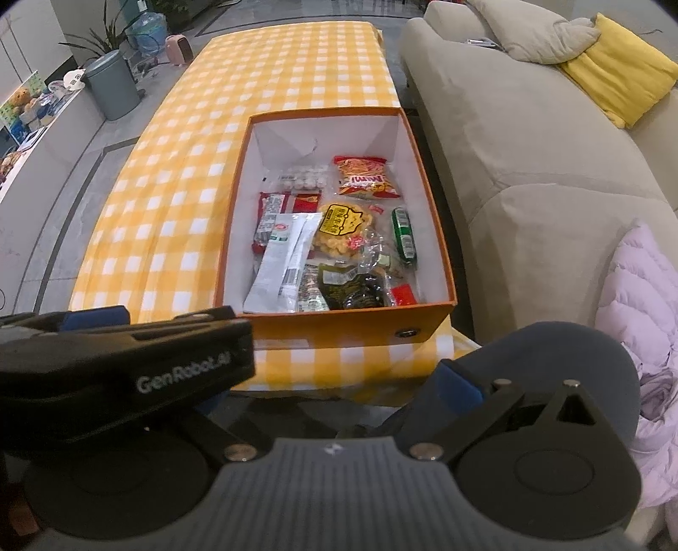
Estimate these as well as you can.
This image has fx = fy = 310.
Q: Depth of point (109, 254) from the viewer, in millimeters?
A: Close to 436 millimeters.
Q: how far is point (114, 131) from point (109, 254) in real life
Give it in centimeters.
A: Looks like 145.2 centimeters.
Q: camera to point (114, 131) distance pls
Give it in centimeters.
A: The camera is 130.3 centimeters from point (114, 131).
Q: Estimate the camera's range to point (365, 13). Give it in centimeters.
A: Somewhere near 200.3 centimeters.
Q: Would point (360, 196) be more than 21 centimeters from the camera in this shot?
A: Yes
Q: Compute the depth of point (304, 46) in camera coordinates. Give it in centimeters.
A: Roughly 73.1 centimeters.
